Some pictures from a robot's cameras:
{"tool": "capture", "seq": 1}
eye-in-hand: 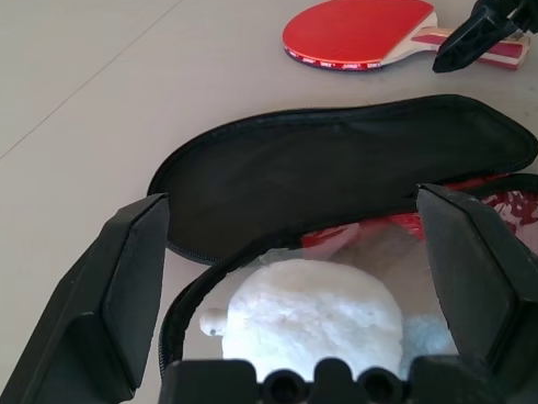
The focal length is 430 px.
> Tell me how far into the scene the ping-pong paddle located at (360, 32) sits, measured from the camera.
474 millimetres
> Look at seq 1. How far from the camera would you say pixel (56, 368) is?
71 millimetres
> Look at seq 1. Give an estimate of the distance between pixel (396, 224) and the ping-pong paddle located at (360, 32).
280 millimetres
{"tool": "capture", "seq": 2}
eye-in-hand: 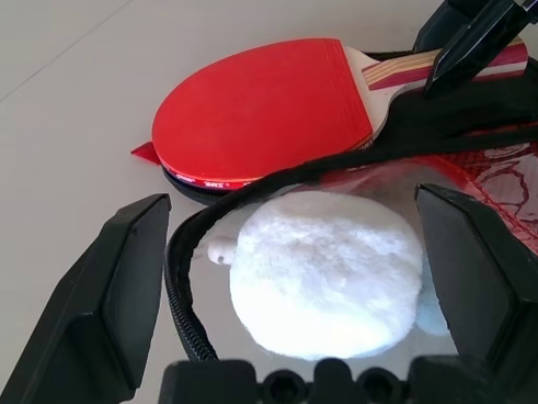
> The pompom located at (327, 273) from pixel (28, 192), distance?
240 millimetres
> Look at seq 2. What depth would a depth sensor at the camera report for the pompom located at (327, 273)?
189 millimetres
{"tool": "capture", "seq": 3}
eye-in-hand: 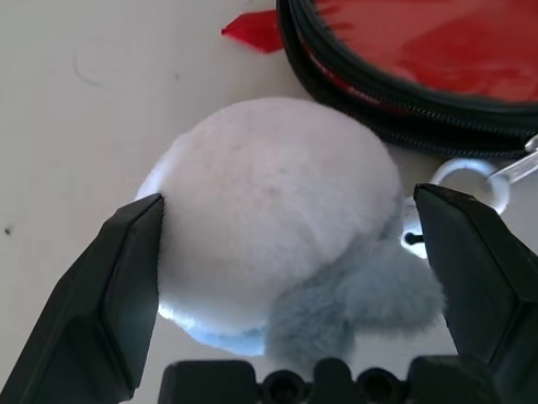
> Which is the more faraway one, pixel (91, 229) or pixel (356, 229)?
pixel (91, 229)
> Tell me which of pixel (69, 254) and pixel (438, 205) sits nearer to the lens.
pixel (438, 205)
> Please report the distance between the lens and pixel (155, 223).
113 millimetres
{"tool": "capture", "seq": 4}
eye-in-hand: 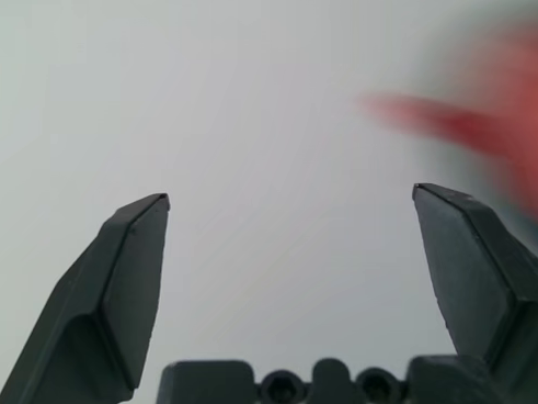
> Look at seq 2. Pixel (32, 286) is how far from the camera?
259 millimetres
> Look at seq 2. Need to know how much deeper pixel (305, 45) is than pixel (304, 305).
154 millimetres
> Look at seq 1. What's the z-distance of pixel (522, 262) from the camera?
85 millimetres
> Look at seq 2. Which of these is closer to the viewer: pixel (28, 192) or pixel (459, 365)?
pixel (459, 365)
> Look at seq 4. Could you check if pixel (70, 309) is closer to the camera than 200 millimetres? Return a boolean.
true
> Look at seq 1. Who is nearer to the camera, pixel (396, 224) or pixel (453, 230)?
pixel (453, 230)
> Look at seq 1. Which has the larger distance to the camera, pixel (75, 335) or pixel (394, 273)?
pixel (394, 273)
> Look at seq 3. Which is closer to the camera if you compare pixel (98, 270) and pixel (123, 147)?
pixel (98, 270)
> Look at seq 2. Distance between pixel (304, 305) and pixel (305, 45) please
229 millimetres
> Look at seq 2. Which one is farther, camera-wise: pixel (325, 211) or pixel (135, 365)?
pixel (325, 211)
